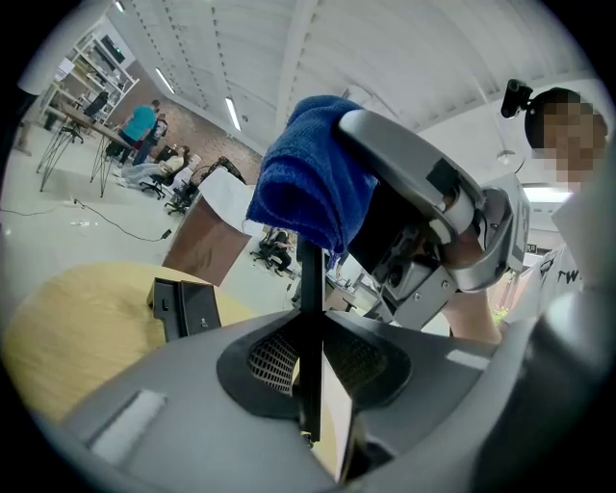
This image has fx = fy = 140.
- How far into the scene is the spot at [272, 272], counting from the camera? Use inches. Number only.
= 134.1
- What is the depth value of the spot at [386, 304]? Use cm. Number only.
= 11.8
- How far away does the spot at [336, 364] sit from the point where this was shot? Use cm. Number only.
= 6.7
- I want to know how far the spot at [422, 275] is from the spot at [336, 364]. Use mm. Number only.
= 92
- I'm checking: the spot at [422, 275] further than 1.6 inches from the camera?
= Yes.
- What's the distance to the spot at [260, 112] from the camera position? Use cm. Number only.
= 254.5
